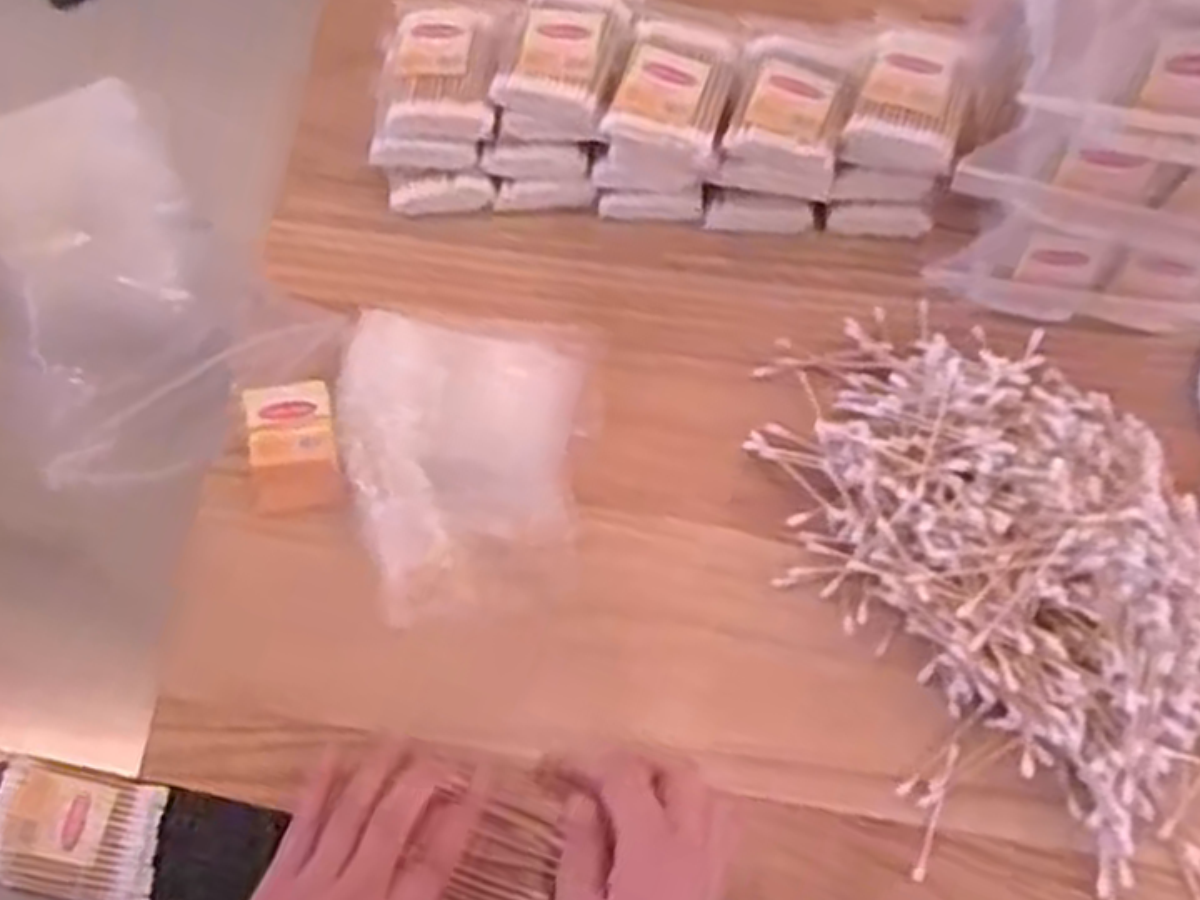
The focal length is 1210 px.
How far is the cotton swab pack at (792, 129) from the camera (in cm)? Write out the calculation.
Endpoints: (800, 36), (770, 197)
Physical size ≈ 8.8 cm
Apparent size = sqrt((800 - 770)^2 + (197 - 36)^2) = 164 px
Distance = focal length * physical size / apparent size = 1210 * 8.8 / 164 = 64.9 cm
